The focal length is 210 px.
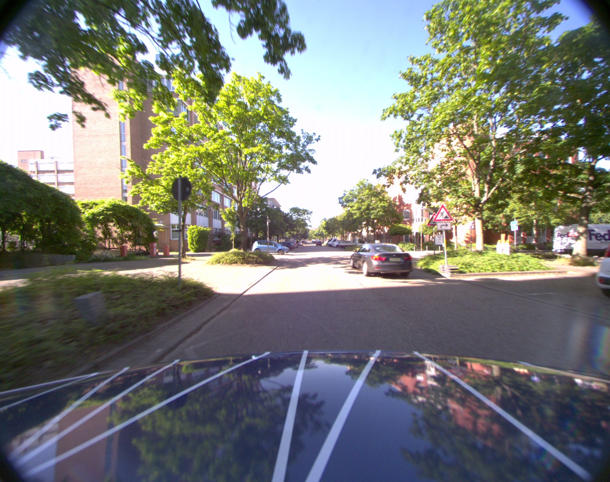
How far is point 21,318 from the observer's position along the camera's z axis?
3.75m

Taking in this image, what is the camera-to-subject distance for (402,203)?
143 ft

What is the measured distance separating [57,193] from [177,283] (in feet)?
55.1

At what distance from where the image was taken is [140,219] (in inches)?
846

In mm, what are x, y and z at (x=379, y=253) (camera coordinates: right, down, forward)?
(2724, 380, 7957)

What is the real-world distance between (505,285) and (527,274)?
8.12 ft

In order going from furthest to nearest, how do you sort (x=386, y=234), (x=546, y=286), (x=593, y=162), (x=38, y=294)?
1. (x=386, y=234)
2. (x=593, y=162)
3. (x=546, y=286)
4. (x=38, y=294)

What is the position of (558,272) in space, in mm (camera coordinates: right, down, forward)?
(10179, 1166, 8657)

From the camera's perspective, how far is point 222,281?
28.8 ft

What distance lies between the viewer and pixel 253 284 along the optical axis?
27.8ft

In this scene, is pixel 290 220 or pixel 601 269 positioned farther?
pixel 290 220

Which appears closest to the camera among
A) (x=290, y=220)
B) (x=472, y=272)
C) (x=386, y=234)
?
(x=472, y=272)

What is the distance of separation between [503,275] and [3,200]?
2476 centimetres

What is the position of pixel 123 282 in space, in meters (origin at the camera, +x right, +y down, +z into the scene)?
(-4.43, 0.95, 5.20)

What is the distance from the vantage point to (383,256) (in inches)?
296

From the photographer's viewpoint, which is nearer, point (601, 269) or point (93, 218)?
point (601, 269)

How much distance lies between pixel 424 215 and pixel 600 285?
127 feet

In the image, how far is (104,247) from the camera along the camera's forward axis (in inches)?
944

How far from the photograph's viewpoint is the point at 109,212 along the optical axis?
18270 millimetres

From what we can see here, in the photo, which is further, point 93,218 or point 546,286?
point 93,218

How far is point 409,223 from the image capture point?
4278 cm

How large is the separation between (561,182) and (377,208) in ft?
73.0

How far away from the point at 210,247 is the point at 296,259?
17040 millimetres
